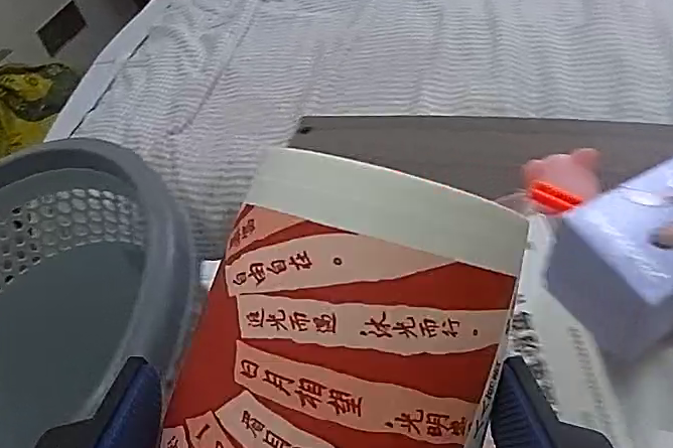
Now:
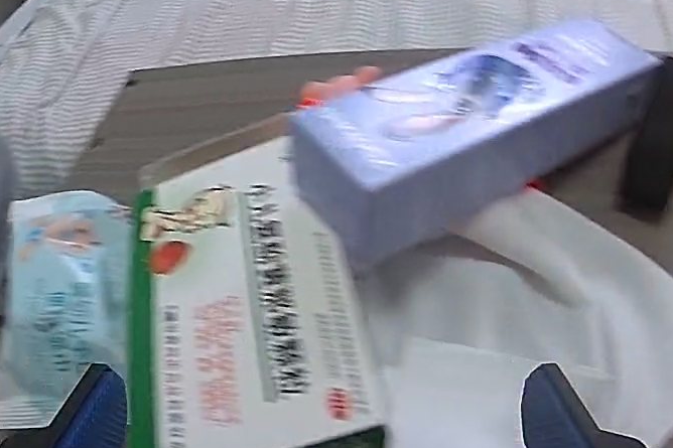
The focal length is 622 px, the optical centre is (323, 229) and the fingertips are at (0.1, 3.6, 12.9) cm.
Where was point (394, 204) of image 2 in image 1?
[657, 310]
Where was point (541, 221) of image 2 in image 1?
out of view
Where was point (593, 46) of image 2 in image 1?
out of view
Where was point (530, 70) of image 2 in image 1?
out of view
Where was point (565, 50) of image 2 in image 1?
out of view
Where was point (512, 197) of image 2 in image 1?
out of view
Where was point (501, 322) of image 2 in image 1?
out of view
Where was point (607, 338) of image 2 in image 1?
out of view
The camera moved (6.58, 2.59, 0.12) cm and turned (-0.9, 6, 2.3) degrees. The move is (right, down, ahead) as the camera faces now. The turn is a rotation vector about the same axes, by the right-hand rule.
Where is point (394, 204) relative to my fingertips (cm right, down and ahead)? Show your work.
Same point in image 1: (657, 310)
Lens distortion: too large to triangulate
Depth: about 17.9 cm
Right of the camera = (x - centre x) * depth / focal length = (394 - 323) * 17.9 / 622 = 2.0 cm
Down from the camera = (y - centre y) * depth / focal length = (204 - 229) * 17.9 / 622 = -0.7 cm
Offset = (right, down, depth) - fingertips = (2.0, -0.7, 17.9) - (0.1, 3.6, 12.9) = (1.9, -4.3, 5.0) cm
Would closing now pinch that exact spot? no
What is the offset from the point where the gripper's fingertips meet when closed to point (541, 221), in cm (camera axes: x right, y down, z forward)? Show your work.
Same point in image 1: out of view, so can't triangulate
Depth: about 21.3 cm
Right of the camera: about 7.8 cm
Down from the camera: about -0.3 cm
Offset = (right, down, depth) - fingertips = (7.8, -0.3, 21.3) - (0.1, 3.6, 12.9) = (7.7, -3.9, 8.4) cm
Would closing now pinch that exact spot? no
